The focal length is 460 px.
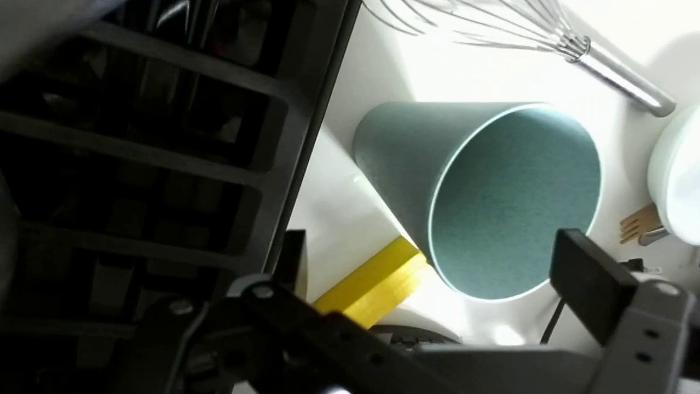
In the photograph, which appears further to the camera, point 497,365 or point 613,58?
point 613,58

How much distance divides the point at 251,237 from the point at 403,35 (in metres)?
0.16

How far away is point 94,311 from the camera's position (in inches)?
11.27

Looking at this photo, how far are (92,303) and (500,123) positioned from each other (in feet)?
0.87

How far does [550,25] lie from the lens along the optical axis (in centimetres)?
30.1

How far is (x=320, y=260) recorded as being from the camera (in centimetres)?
32.5

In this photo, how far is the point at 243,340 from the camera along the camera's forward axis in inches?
4.47

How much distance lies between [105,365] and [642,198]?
0.45 meters

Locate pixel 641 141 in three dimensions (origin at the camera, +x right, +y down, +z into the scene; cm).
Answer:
(24.2, -4.6, 38.2)

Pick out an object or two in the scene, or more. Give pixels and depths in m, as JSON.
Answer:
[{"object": "desk", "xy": [629, 2], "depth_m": 0.333}]

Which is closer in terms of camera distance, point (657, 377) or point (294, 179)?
point (657, 377)

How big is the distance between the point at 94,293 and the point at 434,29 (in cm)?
27.1

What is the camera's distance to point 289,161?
25.6 cm

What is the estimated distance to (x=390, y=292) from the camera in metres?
0.32

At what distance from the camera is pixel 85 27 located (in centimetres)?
12.6

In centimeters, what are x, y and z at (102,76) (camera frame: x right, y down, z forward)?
(-13.6, -6.6, 24.9)

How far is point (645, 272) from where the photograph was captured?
17.38 inches

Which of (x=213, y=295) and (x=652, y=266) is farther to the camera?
(x=652, y=266)
